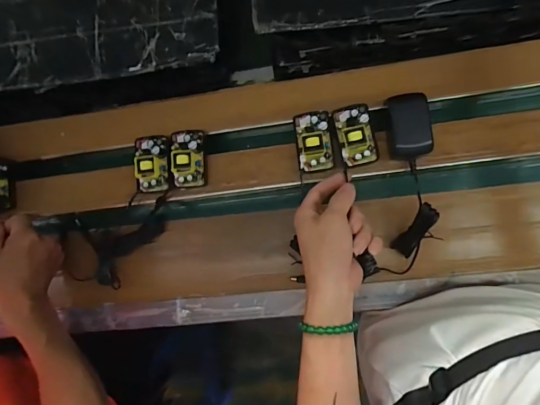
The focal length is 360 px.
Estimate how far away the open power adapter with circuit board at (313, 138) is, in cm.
41.8
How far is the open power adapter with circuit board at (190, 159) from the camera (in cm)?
43.7
